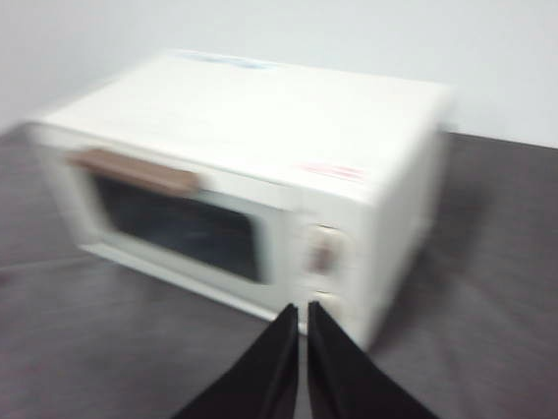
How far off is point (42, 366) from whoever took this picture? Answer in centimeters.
Around 45.3 cm.

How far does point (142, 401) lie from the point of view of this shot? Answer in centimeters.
41.2 cm.

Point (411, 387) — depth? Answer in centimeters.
That's 39.6 cm.

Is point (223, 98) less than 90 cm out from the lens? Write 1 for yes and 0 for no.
1

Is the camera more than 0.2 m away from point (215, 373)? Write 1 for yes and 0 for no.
1

